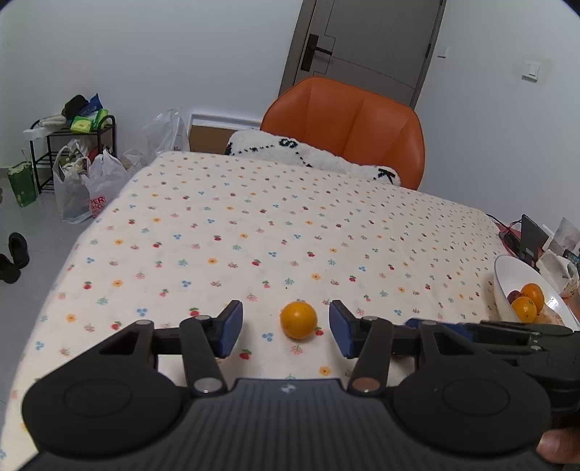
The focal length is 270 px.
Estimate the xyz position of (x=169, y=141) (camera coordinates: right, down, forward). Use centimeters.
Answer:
(-63.3, -53.7, 126.8)

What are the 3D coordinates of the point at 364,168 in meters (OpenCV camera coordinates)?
(0.204, -0.197, 0.683)

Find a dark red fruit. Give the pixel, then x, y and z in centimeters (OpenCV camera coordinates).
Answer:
[513,296], at (28.4, 6.8, 24.8)

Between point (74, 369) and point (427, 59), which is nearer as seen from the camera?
point (74, 369)

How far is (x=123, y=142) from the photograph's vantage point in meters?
1.425

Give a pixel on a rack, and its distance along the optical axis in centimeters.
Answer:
[99, 132], 115.9 centimeters

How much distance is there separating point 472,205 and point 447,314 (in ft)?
3.705

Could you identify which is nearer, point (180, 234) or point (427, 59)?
point (180, 234)

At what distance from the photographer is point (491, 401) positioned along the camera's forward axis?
0.042 meters

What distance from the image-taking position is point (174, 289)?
18.6cm

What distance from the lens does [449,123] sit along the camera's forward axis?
1208 millimetres

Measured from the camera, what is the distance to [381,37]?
3.991ft

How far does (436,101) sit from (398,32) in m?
0.512

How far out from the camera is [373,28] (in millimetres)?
1179

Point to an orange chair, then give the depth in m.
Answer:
(348,126), 0.744 m

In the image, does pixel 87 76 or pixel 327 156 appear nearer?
pixel 327 156

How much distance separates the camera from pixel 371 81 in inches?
55.16

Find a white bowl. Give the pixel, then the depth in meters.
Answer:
(508, 269), 0.280 meters

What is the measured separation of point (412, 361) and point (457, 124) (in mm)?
1462

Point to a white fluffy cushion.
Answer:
(309,151)

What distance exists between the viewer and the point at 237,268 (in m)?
0.220

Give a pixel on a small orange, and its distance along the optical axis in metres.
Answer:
(299, 320), 0.170 metres

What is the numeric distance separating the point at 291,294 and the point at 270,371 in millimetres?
70
